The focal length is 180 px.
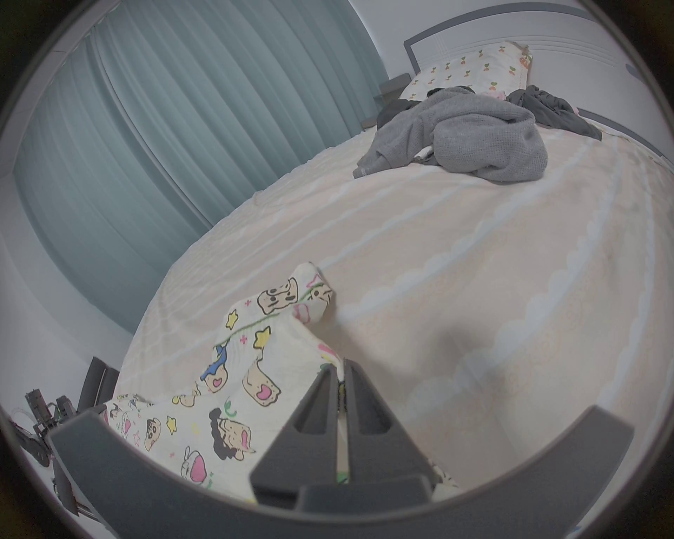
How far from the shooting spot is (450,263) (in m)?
0.127

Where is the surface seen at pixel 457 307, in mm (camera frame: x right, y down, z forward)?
(79, 24, 104)

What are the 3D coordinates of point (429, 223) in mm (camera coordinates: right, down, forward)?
(92, -46, 166)

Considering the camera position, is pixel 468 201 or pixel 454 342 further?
pixel 468 201

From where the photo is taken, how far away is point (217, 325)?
0.728ft

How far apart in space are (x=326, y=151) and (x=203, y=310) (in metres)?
0.913

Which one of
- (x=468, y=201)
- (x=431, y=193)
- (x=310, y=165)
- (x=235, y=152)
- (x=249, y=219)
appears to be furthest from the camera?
(x=235, y=152)

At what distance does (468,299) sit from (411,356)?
5.3 centimetres

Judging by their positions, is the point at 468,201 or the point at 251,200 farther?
the point at 251,200

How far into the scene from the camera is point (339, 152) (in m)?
0.660

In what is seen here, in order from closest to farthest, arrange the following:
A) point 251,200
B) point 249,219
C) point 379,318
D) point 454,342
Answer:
point 454,342 < point 379,318 < point 249,219 < point 251,200

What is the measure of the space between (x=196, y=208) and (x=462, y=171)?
1413 mm

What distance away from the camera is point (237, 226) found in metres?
0.568

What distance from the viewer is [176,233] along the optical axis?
40.85 inches

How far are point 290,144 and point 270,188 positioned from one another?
0.509m

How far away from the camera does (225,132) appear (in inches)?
33.21

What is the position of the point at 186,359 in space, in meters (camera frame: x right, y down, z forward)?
(-0.219, 0.131, 0.202)

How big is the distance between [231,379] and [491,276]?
0.699 ft

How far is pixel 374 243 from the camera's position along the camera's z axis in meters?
0.183

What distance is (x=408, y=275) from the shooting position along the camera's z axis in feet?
0.454

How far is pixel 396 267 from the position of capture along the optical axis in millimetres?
150

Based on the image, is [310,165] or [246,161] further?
[246,161]

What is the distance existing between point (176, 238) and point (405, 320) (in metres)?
1.560
